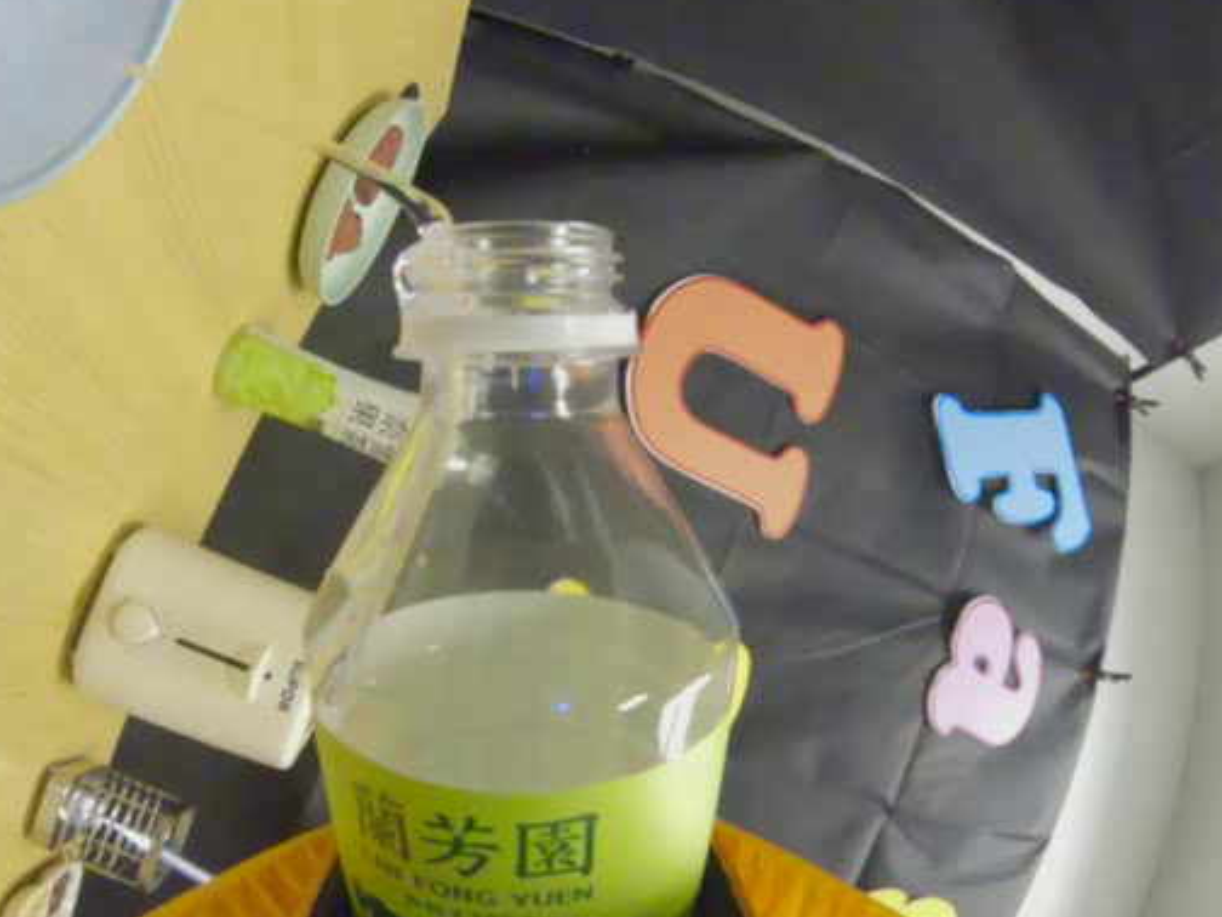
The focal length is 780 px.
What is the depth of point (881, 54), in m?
0.78
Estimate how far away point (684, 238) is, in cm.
92.7
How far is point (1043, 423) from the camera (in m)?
1.08
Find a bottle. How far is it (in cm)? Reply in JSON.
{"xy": [527, 668], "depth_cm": 9.3}
